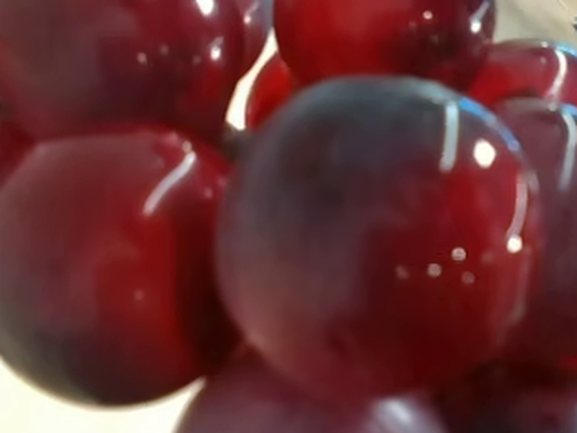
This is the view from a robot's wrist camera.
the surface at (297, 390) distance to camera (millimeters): 78
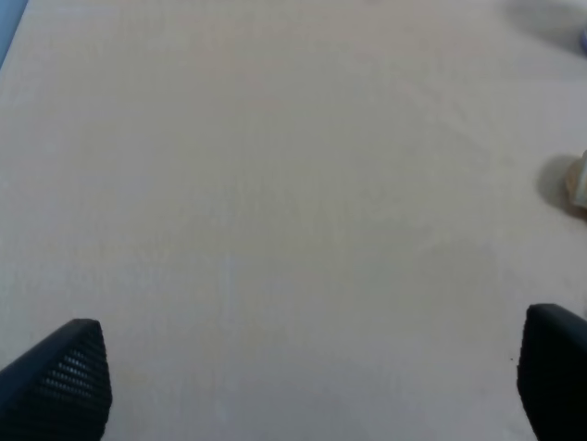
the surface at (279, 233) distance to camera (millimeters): 417
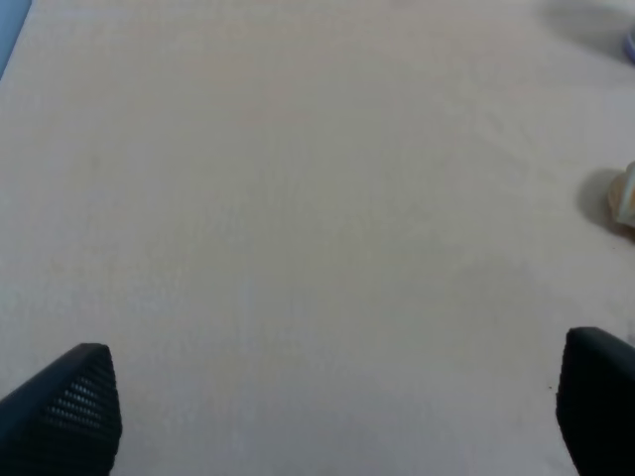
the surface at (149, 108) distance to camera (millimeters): 487
